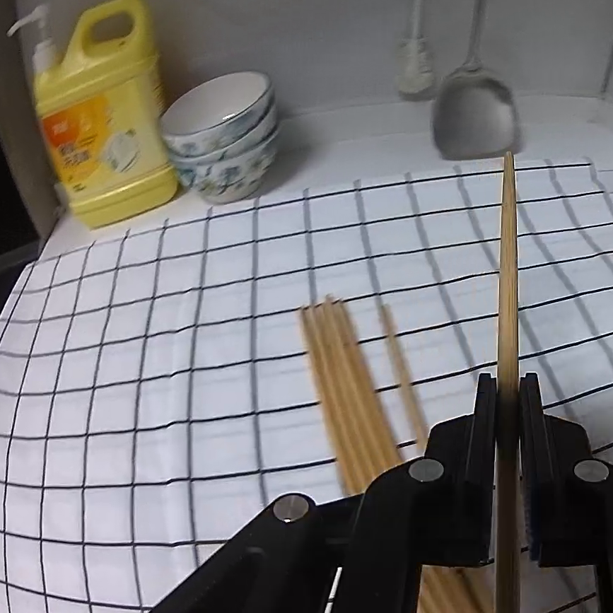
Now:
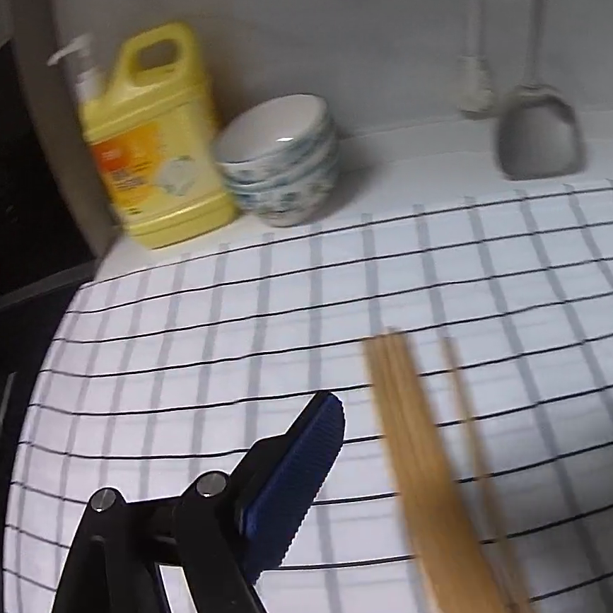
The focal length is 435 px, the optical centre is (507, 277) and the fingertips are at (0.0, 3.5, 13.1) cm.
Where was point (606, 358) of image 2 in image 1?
[540, 325]
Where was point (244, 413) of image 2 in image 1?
[183, 384]
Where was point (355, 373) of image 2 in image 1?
[293, 342]
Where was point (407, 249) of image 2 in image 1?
[345, 223]
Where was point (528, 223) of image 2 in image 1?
[465, 198]
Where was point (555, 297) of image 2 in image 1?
[490, 267]
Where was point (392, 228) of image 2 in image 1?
[330, 202]
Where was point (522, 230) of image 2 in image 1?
[459, 204]
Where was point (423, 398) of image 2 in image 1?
[360, 364]
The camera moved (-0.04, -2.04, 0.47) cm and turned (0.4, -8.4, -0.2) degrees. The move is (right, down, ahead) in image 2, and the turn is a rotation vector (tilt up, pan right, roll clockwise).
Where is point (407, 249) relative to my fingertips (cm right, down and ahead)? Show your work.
In image 1: (345, 223)
Lens distortion: too large to triangulate
Estimated depth ≈ 35.5 cm
Right of the camera = (x − centre x) × depth ÷ focal length = (407 − 507) × 35.5 ÷ 435 = -8.2 cm
Down from the camera = (y − centre y) × depth ÷ focal length = (249 − 277) × 35.5 ÷ 435 = -2.3 cm
Offset = (right, down, depth) − fingertips = (-8.2, -2.3, 35.5) − (0.0, 3.5, 13.1) = (-8.2, -5.8, 22.4) cm
Between the fingers? no
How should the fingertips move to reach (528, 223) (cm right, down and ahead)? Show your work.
In image 1: (465, 198)
Lens distortion: small
Without the rotation = (465, 198) rotated by (-0.4, 8.4, 0.2) degrees = (529, 201)
Parallax in y = 201 − 223 = -22 px
Pixels from centre = 201 − 277 = -76 px
Depth = (focal length × move down − pixels from centre × move ahead) ÷ parallax = (435 × (-2.04) − (-76) × 0.47) ÷ (-22) = (-887.4 − (-35.72)) ÷ (-22) = -851.68 ÷ (-22) = 38.7 cm
Right of the camera = (x − centre x) × depth ÷ focal length = (528 − 507) × 38.7 ÷ 435 = 1.9 cm
Down from the camera = (y − centre y) × depth ÷ focal length = (223 − 277) × 38.7 ÷ 435 = -4.8 cm
Offset = (right, down, depth) − fingertips = (1.9, -4.8, 38.7) − (0.0, 3.5, 13.1) = (1.9, -8.3, 25.6) cm
Between the fingers? no
